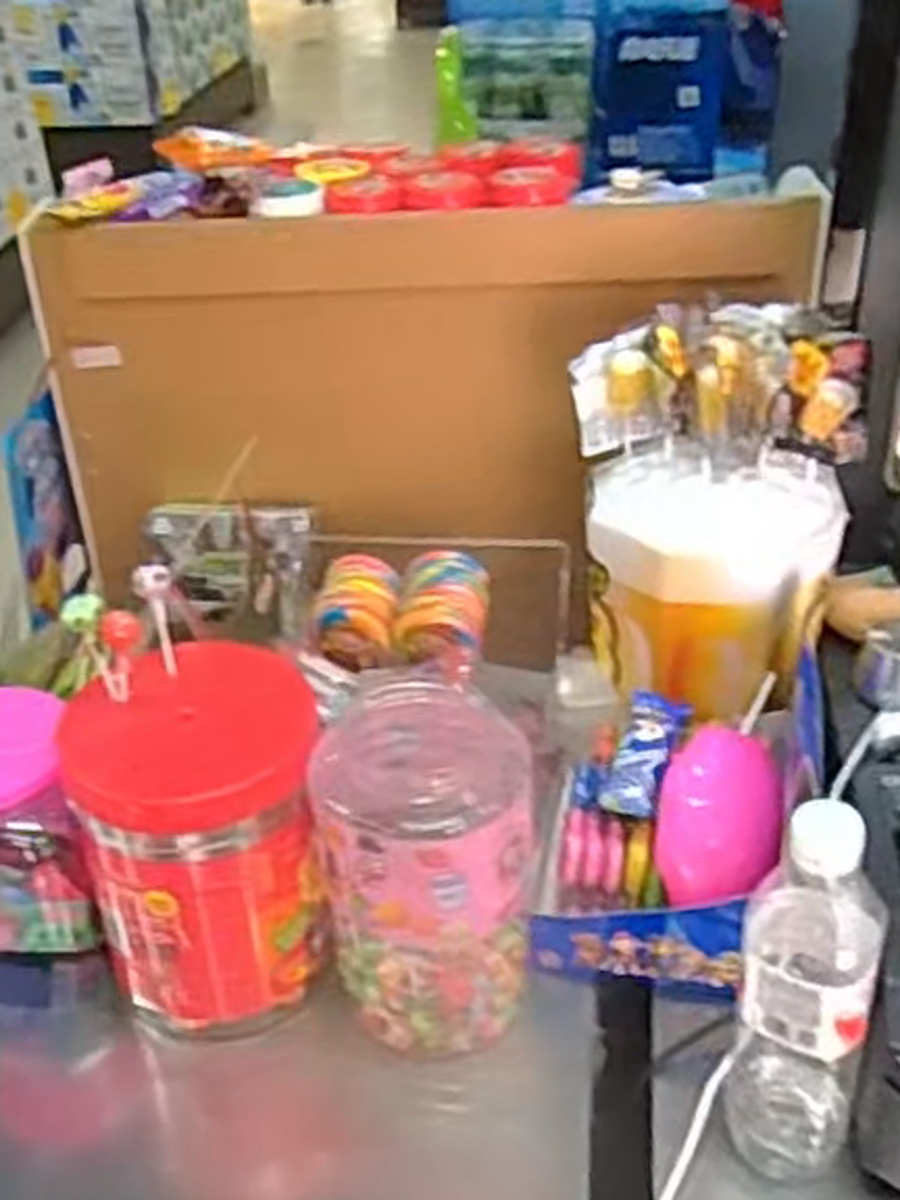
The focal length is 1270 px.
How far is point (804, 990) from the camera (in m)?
0.622
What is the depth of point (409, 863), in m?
0.709
